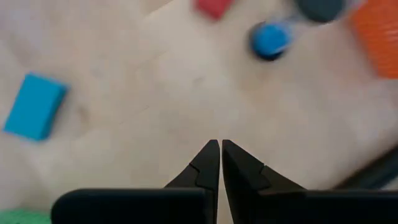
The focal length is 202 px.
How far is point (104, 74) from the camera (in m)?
0.22
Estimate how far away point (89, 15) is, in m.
0.22
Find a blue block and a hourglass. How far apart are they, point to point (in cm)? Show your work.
Blue block: at (34, 115), depth ≈ 19.7 cm
Hourglass: at (268, 39), depth ≈ 21.4 cm
Gap in the image plane ≈ 25.0 cm
Depth gap = 21.4 - 19.7 = 1.7 cm
Total distance = √(gap in the image plane² + depth gap²) = √(25.0² + 1.7²) = 25.1 cm
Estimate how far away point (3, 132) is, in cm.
21.0
